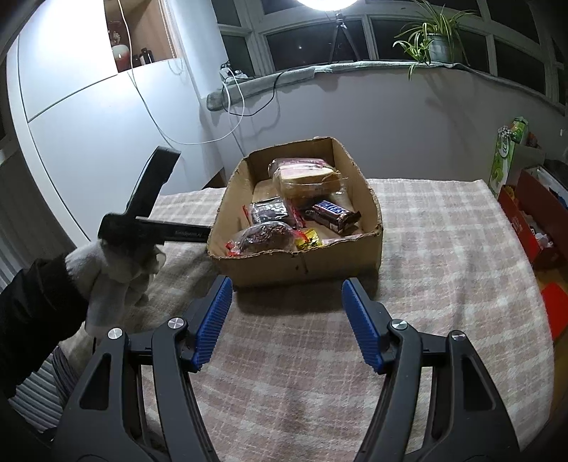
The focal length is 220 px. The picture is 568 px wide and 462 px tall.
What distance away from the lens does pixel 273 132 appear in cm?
72.1

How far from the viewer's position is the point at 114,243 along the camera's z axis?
0.161m

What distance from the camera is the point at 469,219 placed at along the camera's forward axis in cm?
21.4

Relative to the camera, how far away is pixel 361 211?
0.828ft

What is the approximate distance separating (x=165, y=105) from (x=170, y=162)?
1.823 ft

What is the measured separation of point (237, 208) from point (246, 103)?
549mm

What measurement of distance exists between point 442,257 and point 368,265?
0.307 feet

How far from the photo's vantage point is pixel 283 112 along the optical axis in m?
0.660

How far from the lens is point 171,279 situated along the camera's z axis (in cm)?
26.6

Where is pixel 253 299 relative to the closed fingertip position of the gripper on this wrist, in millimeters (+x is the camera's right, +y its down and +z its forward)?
(-35, 42, 88)

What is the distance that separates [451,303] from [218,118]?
2.808ft

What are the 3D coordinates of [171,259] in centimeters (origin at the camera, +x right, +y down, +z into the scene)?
(-17.4, 5.3, 29.8)

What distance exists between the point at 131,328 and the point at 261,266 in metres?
0.206

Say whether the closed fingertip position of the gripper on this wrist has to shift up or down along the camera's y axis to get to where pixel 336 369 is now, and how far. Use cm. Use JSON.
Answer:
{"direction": "down", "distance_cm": 7.8}

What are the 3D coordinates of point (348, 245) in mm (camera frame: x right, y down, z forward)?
(50, 17, 170)

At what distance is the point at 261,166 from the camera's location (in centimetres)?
38.8

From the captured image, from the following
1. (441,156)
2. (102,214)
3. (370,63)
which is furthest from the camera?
(441,156)

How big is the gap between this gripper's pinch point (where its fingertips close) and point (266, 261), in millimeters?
54

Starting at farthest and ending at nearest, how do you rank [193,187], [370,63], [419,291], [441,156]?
[193,187]
[441,156]
[370,63]
[419,291]

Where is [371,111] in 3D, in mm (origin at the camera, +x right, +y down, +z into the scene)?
(263, -347, 570)

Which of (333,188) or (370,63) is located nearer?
(333,188)

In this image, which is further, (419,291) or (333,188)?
(333,188)

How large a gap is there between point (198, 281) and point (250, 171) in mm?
217

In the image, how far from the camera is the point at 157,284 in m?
0.263

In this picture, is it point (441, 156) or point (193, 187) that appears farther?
point (193, 187)

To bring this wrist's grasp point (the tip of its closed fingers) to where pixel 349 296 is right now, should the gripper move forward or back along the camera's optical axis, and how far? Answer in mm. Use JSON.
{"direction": "back", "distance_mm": 26}

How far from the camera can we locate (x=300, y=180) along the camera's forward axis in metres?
0.277
